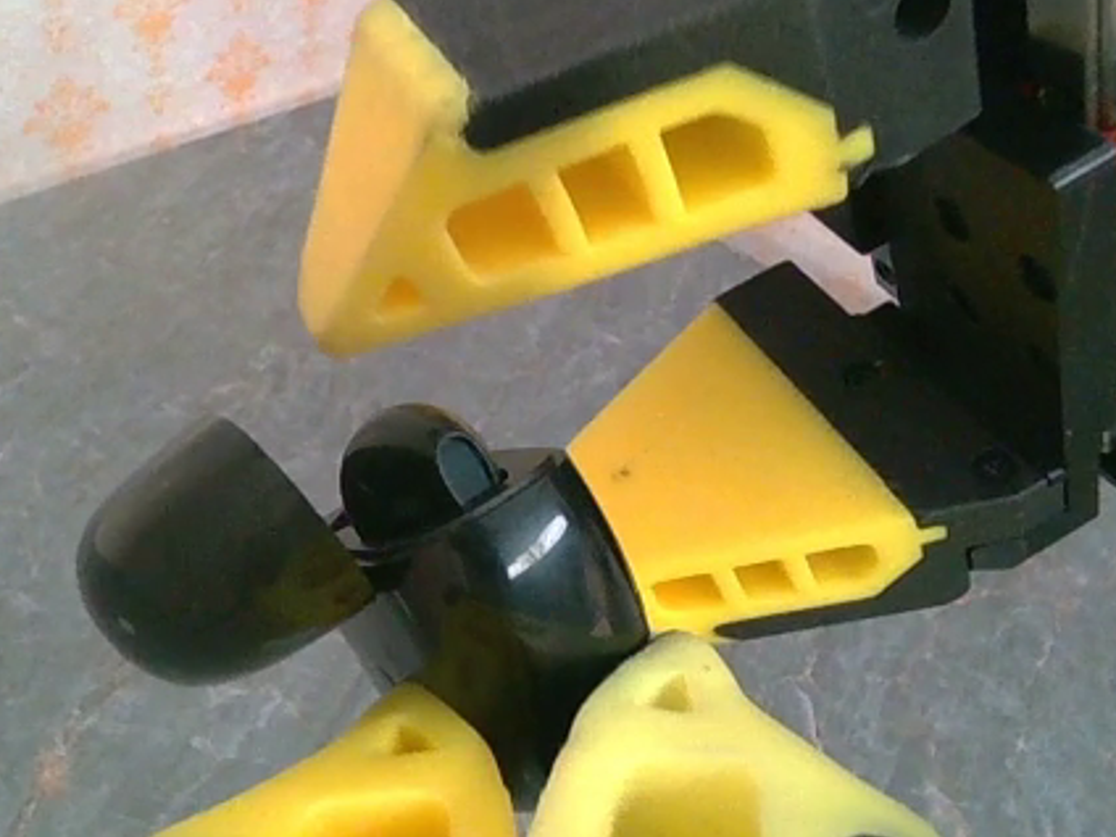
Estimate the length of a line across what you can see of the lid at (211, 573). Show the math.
Real size ~ 1.9 cm
Opposite edges: (132, 477), (279, 656)
Size in the image = sqrt((279 - 132)**2 + (656 - 477)**2) = 232 px
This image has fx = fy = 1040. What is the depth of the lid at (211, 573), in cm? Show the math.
Depth = focal length * real size / size in the image = 1040 * 1.9 / 232 = 8.5 cm
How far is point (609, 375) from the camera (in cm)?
62.3
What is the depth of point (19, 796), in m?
0.370
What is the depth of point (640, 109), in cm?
9.6
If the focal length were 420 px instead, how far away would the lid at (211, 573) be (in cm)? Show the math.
Depth = focal length * real size / size in the image = 420 * 1.9 / 232 = 3.4 cm
